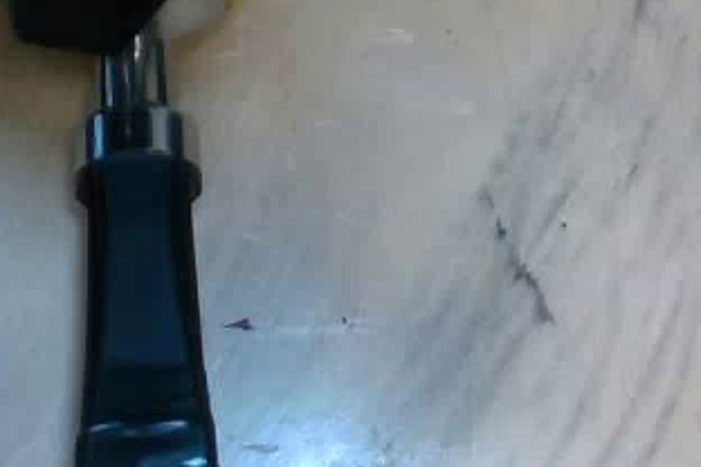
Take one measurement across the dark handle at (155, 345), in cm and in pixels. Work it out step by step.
Real size ≈ 2.1 cm
Edges: (88, 345), (201, 345)
Apparent size = 201 - 88 = 113 px
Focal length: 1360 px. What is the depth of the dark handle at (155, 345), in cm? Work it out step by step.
Distance = focal length × real size / apparent size = 1360 × 2.1 / 113 = 25.3 cm
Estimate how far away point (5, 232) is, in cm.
28.6
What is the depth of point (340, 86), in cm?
30.7
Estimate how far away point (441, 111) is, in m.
0.31
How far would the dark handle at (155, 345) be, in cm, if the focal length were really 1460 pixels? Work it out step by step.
Distance = focal length × real size / apparent size = 1460 × 2.1 / 113 = 27.1 cm
